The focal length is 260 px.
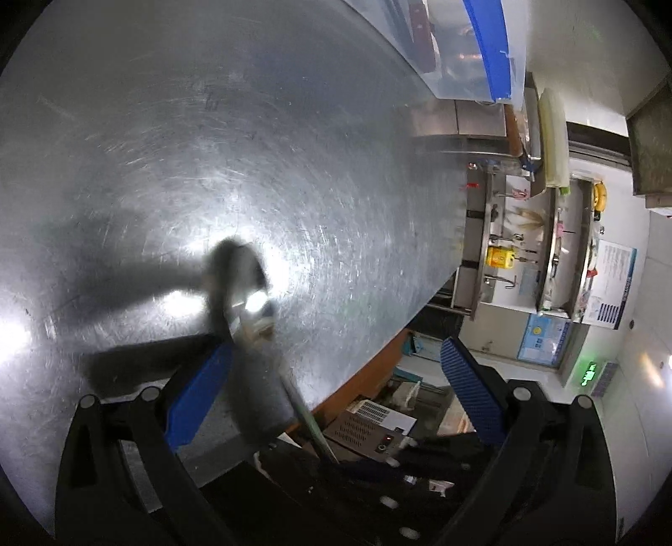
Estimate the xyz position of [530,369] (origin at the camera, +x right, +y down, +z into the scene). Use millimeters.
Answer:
(2504, 1283, 2439)

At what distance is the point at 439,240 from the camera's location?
1.385ft

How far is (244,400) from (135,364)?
70 millimetres

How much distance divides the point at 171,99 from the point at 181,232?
0.061 metres

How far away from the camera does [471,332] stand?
2.803 metres

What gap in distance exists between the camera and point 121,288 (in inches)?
2.98

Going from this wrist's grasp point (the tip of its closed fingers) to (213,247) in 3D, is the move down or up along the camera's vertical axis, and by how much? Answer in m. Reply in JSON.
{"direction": "up", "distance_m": 0.045}

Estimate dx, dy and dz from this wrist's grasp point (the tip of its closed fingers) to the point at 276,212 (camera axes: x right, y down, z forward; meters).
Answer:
(-0.033, -0.067, 0.009)

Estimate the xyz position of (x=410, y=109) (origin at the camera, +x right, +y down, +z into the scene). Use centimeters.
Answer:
(9.4, -20.0, 26.8)

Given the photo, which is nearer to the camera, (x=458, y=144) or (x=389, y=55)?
(x=389, y=55)

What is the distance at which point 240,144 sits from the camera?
112 millimetres

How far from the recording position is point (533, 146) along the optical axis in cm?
49.1

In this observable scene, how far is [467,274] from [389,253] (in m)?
2.154

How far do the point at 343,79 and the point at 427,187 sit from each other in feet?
0.701

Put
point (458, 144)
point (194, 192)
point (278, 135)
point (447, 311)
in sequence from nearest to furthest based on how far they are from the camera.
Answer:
point (194, 192) → point (278, 135) → point (458, 144) → point (447, 311)

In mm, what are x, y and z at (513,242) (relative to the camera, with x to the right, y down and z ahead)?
(1806, -282, 2156)

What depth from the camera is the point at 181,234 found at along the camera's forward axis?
0.316 feet

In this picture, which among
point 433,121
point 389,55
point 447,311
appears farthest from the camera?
point 447,311

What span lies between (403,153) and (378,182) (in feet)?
0.233

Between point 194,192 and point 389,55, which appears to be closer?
point 194,192

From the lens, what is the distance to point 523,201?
77.64 inches

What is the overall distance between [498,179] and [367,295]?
2.451 m

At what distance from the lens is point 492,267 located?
91.60 inches

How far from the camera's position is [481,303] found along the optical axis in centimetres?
261.9

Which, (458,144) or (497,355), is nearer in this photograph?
(458,144)

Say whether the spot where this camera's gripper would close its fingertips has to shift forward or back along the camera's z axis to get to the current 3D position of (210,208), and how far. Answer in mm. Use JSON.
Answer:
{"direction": "back", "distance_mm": 24}

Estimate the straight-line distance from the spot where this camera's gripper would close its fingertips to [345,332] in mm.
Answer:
87
